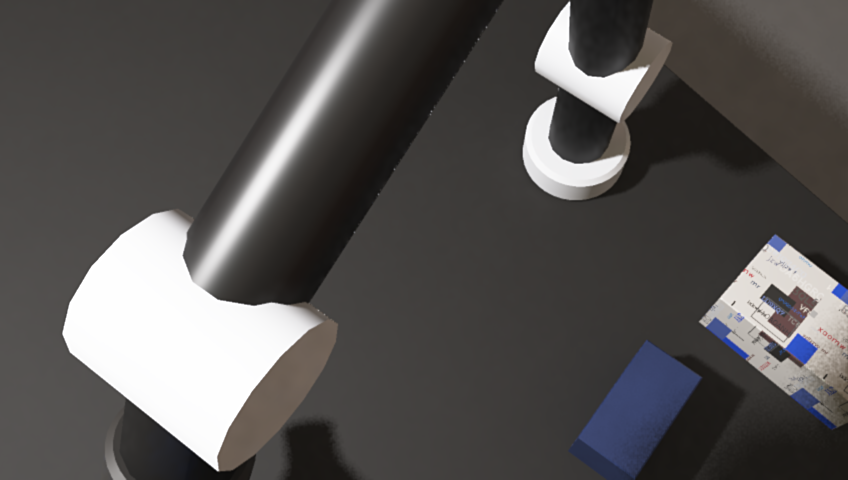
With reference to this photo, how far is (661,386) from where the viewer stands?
68.5 centimetres

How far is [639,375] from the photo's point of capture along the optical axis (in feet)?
2.26

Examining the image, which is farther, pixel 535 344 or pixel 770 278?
pixel 535 344

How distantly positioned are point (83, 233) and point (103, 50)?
17.6 centimetres

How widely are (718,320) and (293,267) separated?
1.619ft

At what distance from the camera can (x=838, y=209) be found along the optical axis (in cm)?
181.3

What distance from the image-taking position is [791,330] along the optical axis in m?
0.69

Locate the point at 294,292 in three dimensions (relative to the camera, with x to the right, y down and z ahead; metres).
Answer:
(-0.044, 0.018, 0.327)

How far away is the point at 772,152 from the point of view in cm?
185.8

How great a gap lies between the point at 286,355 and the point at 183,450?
0.226 ft

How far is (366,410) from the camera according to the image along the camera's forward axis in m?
0.74

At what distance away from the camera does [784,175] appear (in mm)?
808

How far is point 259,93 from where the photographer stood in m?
0.84

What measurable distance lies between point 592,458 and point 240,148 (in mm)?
447

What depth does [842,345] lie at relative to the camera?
0.69 metres

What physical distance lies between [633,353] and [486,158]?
0.20 meters

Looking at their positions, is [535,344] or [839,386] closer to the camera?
[839,386]

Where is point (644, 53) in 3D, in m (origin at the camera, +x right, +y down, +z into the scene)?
(0.146, -0.123, 0.637)

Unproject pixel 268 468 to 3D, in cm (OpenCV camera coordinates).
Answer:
(-11.6, 17.1, 72.2)

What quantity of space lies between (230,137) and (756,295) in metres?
0.45
